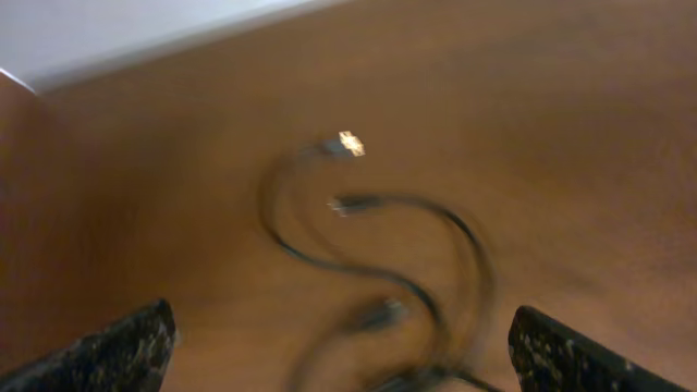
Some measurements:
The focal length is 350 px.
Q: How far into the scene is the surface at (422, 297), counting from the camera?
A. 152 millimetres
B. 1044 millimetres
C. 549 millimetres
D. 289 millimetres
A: D.
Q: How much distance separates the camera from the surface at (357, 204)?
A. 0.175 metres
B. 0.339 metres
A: B.
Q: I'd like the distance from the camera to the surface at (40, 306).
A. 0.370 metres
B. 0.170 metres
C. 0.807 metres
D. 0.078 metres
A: A.
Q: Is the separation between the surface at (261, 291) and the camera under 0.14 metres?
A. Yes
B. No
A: B.
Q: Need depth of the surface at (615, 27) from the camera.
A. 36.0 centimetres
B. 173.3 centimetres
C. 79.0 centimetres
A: A.
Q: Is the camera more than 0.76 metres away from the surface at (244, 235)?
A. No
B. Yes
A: A.
